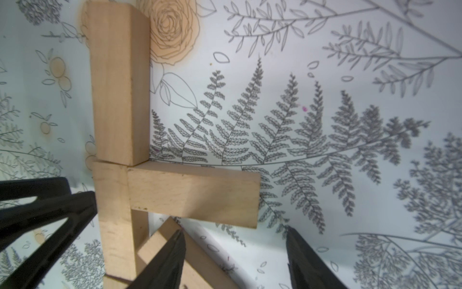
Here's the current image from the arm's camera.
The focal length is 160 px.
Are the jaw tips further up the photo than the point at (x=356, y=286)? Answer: Yes.
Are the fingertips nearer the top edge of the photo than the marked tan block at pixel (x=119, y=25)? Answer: No.
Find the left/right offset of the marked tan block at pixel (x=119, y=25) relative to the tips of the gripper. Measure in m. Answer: Maybe 0.057 metres to the left.
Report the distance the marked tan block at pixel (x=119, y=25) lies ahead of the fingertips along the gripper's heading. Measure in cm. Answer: Estimated 3.2 centimetres.
